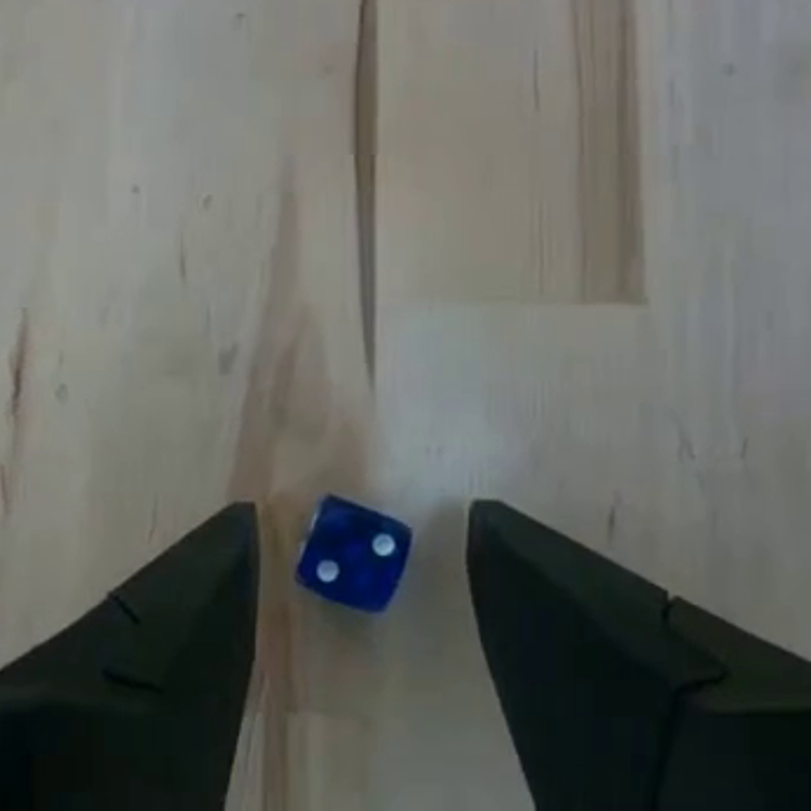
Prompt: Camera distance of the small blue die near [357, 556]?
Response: 112 mm

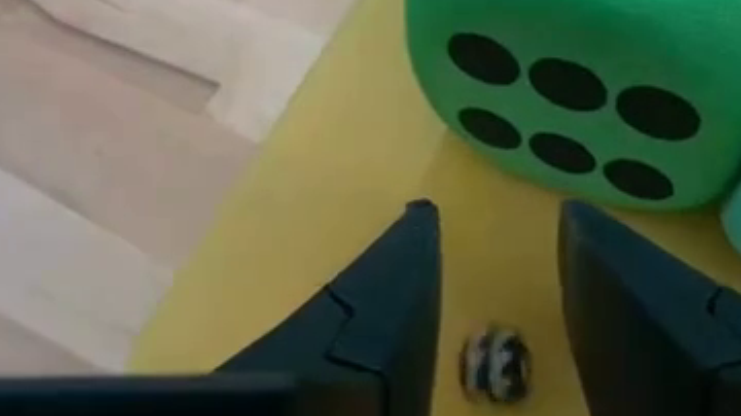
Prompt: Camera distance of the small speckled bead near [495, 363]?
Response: 163 mm

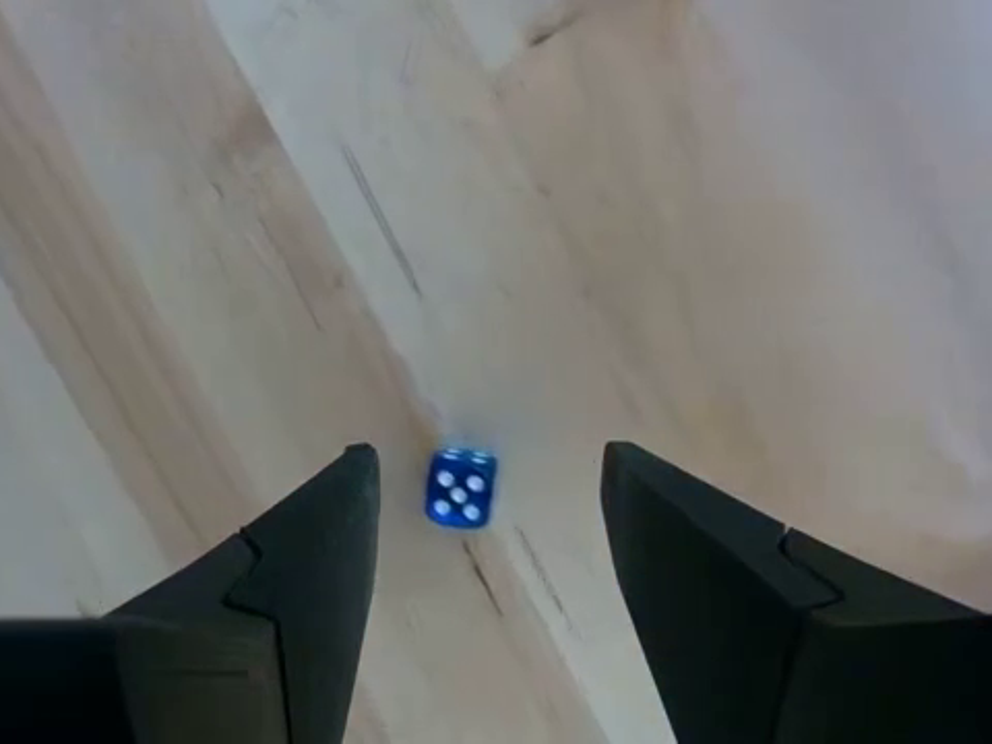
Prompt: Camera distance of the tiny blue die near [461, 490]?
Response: 136 mm

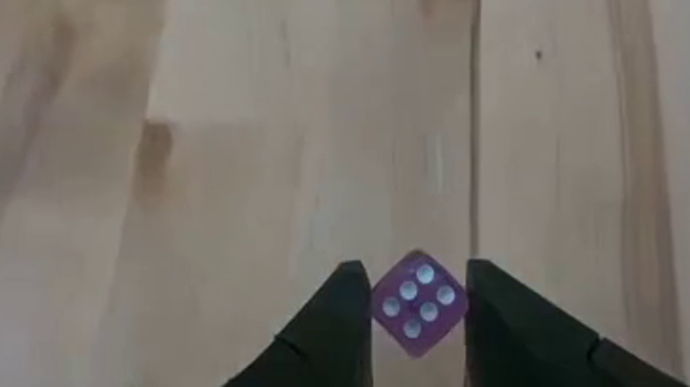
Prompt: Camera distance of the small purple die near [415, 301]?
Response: 102 mm

